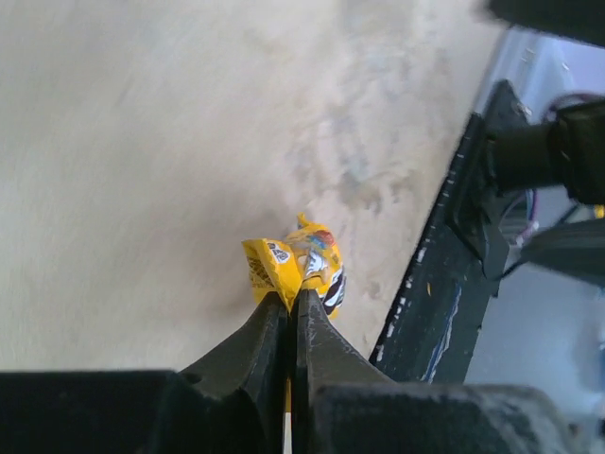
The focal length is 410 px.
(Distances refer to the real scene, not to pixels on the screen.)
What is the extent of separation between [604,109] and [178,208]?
30.6 centimetres

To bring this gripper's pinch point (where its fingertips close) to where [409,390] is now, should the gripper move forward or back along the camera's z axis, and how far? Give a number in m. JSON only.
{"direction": "back", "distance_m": 0.116}

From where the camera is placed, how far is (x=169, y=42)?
20.7cm

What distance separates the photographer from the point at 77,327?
0.174m

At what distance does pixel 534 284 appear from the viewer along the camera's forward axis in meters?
0.453

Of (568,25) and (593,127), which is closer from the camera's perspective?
(568,25)

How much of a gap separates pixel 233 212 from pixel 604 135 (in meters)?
0.275

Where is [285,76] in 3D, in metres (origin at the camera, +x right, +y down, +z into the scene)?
(-0.010, -0.093, 0.253)

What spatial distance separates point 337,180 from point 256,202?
6.8 cm

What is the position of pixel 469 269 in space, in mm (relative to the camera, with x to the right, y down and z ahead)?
(153, 39, 366)

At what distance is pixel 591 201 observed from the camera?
1.026 feet

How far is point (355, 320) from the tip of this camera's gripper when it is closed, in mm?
143

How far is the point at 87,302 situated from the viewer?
0.177m

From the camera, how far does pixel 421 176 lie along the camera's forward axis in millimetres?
339

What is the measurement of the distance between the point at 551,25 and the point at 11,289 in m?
0.228

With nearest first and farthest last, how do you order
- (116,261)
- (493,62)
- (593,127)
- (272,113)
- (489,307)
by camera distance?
(116,261), (272,113), (593,127), (489,307), (493,62)

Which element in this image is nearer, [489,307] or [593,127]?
[593,127]

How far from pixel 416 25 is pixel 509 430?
37.8cm

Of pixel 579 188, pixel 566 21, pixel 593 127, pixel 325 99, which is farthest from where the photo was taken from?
pixel 579 188

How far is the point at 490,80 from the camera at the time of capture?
1.387 feet

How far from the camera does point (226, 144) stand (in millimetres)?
224

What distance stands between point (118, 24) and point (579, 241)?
0.206m

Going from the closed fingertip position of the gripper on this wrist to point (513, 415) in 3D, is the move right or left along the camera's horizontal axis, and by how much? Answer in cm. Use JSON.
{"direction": "right", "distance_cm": 1.9}

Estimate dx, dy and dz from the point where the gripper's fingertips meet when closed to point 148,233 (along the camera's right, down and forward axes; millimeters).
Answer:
(-70, -23, 47)

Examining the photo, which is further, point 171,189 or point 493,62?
point 493,62

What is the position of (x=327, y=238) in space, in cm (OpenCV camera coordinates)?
(1.0, 0.5, 16.8)

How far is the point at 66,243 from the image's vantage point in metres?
0.173
